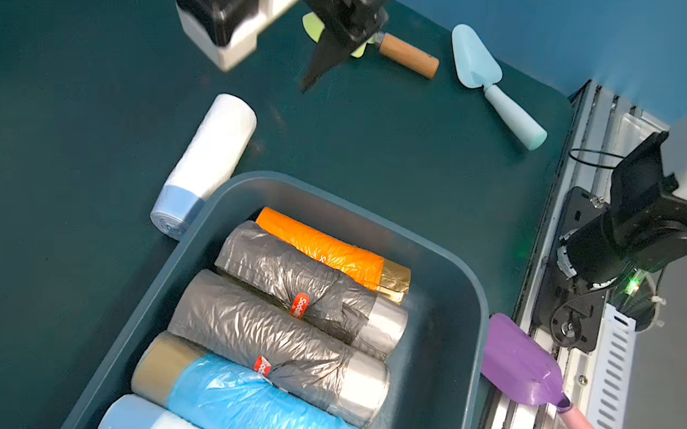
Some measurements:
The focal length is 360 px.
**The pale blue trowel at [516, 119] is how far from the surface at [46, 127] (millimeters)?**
Approximately 548 mm

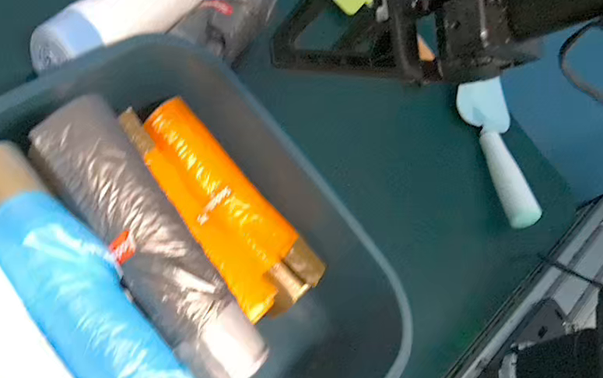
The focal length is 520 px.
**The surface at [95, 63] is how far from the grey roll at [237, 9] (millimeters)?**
Approximately 159 mm

